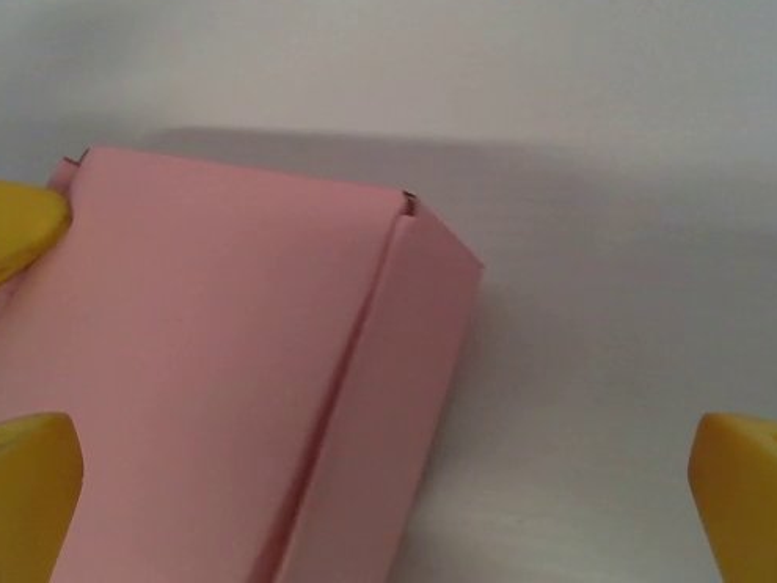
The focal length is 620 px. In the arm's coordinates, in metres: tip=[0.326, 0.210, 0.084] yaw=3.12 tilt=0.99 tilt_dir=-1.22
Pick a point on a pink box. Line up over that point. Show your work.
Pink box: pixel (245, 332)
Where the gripper would land: (535, 457)
Gap right in the image: about -0.049 m
Gap up in the image: about 0.026 m
Image right, in the arm's axes = (cos(yaw), sin(yaw)) = (cos(3.12), sin(3.12)) = (-1.000, 0.022)
Image up, in the arm's axes = (-sin(yaw), cos(yaw)) = (-0.022, -1.000)
Move = gap right * image right + gap up * image up = -0.049 * (-1.000, 0.022) + 0.026 * (-0.022, -1.000) = (0.048, -0.027) m
Target = tip + move = (0.326, 0.210) + (0.048, -0.027) = (0.374, 0.183) m
Distance to move = sqrt(0.048^2 + (-0.027)^2) = 0.055 m
Lined up to begin with (within 0.02 m)? 0.055 >= 0.02, so no
